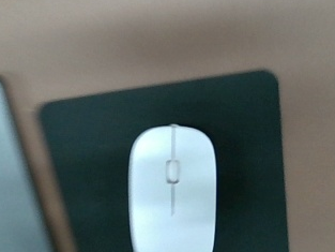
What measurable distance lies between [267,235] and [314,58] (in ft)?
0.431

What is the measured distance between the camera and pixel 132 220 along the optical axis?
28.9 cm

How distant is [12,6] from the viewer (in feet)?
0.834

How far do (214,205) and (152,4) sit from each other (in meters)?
0.138

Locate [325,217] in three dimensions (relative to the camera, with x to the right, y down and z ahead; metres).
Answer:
(0.115, 0.067, 0.300)

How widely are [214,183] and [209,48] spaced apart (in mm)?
90

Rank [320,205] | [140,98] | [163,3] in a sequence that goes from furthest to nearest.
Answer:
[320,205] > [140,98] > [163,3]

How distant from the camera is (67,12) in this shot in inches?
10.03

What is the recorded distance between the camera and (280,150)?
281 mm

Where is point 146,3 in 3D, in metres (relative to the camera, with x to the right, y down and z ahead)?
(-0.013, -0.073, 0.252)

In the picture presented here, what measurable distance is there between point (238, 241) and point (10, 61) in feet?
0.671

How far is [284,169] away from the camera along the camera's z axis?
28.6 cm

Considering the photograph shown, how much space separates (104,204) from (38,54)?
0.114 m

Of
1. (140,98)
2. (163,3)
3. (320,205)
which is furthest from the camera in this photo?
(320,205)

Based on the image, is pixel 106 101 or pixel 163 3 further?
pixel 106 101

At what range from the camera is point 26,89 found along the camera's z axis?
0.273 m

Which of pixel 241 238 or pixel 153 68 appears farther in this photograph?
pixel 241 238

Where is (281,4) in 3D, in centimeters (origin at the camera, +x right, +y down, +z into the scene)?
(6.7, -7.1, 24.9)

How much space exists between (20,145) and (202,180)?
0.420 feet

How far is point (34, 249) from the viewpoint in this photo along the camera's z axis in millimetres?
309

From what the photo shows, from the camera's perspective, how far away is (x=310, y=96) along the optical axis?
10.58 inches

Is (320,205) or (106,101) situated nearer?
(106,101)

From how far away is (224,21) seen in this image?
25.4 cm
